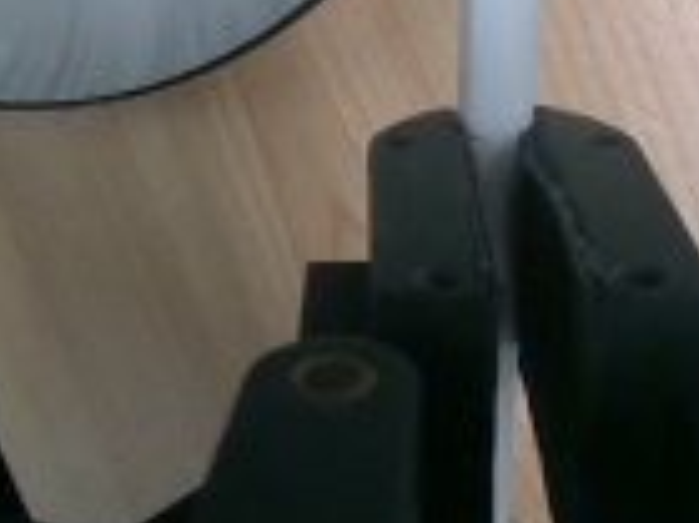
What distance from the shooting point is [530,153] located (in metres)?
0.097

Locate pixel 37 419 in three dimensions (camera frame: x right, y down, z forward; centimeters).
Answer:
(-7.5, 3.7, 27.2)

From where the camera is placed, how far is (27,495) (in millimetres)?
276

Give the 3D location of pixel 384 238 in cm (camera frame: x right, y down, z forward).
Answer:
(0.3, -0.2, 8.5)

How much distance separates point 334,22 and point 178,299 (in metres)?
0.075

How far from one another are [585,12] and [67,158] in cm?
12.4

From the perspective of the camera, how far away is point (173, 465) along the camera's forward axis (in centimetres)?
27.0

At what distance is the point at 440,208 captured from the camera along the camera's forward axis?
3.48 inches

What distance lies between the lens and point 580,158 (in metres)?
0.095

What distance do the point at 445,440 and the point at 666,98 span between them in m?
0.180

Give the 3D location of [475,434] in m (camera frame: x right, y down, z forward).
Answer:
(0.009, 0.012, 0.079)

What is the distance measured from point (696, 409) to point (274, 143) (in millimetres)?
187

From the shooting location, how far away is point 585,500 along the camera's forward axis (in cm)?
7.9

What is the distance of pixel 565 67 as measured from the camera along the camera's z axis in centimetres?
24.1

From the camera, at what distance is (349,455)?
0.065 meters

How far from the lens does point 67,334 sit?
0.266m
